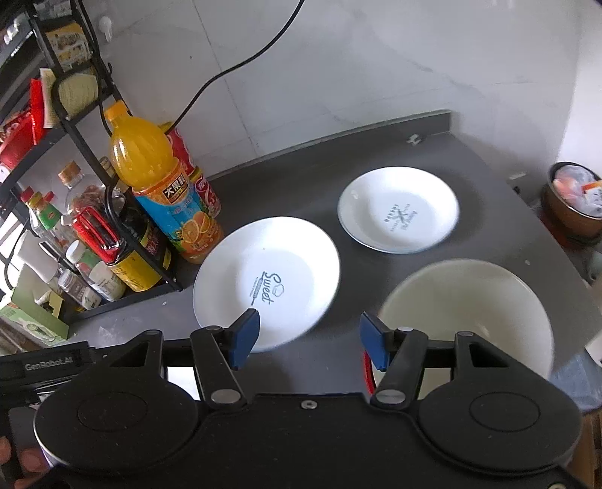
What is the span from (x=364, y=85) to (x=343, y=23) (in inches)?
5.10

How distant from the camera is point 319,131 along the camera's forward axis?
20.08 inches

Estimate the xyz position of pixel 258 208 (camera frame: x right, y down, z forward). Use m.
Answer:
(-0.089, -0.074, 0.506)

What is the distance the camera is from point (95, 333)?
0.417m

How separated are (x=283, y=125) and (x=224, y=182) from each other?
16.2cm

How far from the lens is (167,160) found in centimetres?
32.7

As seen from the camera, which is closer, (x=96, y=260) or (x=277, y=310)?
(x=277, y=310)

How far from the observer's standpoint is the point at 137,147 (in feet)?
0.938

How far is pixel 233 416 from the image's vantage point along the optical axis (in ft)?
0.163

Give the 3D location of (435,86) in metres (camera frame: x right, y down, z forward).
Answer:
(0.263, -0.332, 0.462)

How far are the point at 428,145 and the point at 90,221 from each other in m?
0.618

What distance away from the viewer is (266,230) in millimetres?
424

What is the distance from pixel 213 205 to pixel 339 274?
0.991ft

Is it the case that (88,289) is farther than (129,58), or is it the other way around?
(88,289)

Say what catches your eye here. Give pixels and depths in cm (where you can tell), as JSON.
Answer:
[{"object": "orange juice bottle", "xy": [162, 187], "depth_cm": 33.0}, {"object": "smaller plate", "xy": [398, 209], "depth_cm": 41.5}, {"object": "grey counter", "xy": [301, 165], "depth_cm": 53.9}, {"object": "cream bowl", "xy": [467, 312]}]

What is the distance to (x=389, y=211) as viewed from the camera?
41.6 cm

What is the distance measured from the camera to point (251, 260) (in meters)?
0.421

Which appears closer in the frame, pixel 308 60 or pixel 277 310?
pixel 277 310
